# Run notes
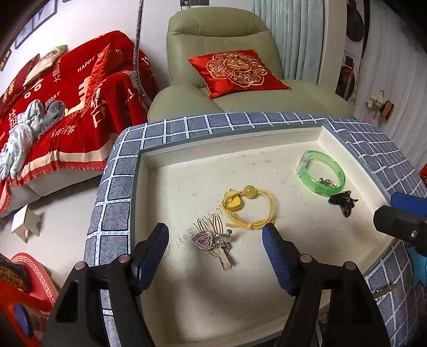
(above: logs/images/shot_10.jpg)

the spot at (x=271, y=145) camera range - 22.8 cm.
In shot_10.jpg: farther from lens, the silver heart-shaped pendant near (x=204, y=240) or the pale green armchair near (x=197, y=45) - The pale green armchair.
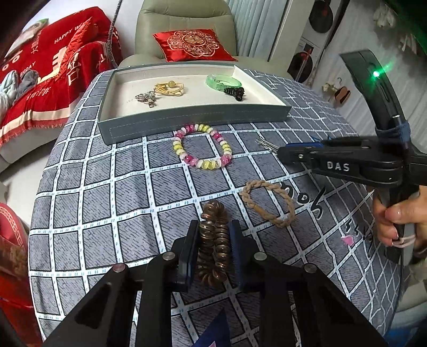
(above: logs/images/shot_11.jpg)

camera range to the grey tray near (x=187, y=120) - 18.9 cm.
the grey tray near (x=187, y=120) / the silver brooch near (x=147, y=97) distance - 9.7 cm.
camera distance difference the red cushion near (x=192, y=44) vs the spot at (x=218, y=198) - 51.6 cm.
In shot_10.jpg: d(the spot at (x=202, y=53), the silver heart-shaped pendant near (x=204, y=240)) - 102.5 cm.
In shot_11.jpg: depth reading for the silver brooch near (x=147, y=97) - 21.8 cm.
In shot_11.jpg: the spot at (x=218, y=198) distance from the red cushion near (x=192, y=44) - 94.4 cm.
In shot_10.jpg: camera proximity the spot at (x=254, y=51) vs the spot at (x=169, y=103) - The spot at (x=169, y=103).
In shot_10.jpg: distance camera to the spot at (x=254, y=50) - 80.2 cm.
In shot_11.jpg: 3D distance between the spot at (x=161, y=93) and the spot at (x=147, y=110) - 5.4 cm.
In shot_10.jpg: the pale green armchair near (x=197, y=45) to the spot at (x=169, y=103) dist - 60.3 cm.
